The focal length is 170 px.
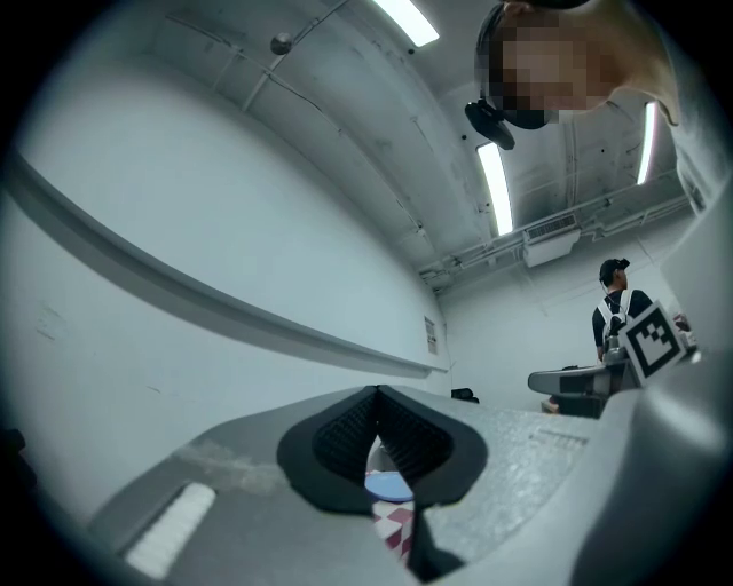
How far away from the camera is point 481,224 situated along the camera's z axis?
7.111ft

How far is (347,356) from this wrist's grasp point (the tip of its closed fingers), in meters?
1.297

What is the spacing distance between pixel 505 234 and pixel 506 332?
5.066ft

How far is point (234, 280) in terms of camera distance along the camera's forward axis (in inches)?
27.47

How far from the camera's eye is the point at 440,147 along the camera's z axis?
57.86 inches

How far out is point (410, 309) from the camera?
2173mm

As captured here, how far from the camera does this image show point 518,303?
93.47 inches

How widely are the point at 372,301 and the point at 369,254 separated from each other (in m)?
0.554

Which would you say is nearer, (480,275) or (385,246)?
(385,246)

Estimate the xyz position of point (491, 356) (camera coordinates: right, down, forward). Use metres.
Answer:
(1.932, 0.954, 2.310)

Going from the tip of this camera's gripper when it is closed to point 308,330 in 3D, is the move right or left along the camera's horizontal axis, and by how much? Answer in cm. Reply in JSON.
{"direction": "left", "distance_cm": 37.6}

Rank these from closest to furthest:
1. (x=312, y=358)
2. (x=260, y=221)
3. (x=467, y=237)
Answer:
(x=260, y=221), (x=312, y=358), (x=467, y=237)

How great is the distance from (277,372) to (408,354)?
129.9 cm

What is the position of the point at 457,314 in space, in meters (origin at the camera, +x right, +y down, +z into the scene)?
(1.661, 0.341, 3.036)

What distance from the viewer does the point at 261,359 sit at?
821 millimetres

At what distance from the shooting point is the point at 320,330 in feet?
3.318

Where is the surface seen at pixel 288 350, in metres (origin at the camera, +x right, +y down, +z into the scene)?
(-0.492, 0.332, 0.964)

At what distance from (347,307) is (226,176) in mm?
1210

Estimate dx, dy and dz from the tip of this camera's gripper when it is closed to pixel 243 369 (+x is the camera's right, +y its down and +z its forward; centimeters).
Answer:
(-64.9, 31.9, 61.8)

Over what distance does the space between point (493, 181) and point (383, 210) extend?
50.08 inches

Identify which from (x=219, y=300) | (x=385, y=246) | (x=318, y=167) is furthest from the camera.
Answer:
(x=385, y=246)

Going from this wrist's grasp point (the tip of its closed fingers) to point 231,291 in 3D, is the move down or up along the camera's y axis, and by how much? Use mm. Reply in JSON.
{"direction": "up", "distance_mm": 76}

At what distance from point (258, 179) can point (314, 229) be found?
1.825 ft

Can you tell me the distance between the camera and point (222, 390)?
608 mm

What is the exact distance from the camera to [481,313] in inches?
108.08

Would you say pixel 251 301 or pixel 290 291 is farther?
pixel 290 291
